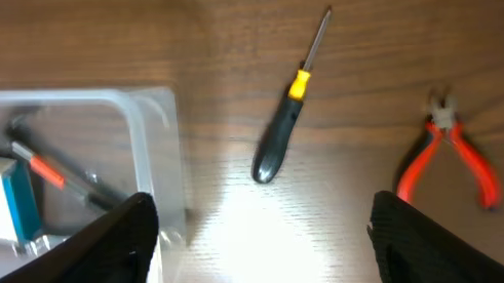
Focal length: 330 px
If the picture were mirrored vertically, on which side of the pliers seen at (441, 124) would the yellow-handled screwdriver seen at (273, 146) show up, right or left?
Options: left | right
left
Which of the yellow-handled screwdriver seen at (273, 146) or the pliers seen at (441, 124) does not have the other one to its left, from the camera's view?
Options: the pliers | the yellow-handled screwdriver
the yellow-handled screwdriver
